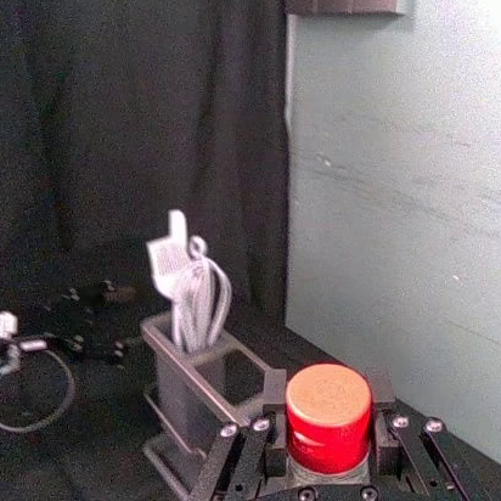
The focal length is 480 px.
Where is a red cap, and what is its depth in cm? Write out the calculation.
Pixel: (327, 397)
Edge pixels: (328, 364), (328, 473)
Size in pixels = 473 − 364 = 109 px
Real size ≈ 2.7 cm
Distance = focal length × real size ÷ size in pixels = 480 × 2.7 ÷ 109 = 11.9 cm
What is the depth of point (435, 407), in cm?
93.6
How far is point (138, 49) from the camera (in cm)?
90.0
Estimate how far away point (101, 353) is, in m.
0.514
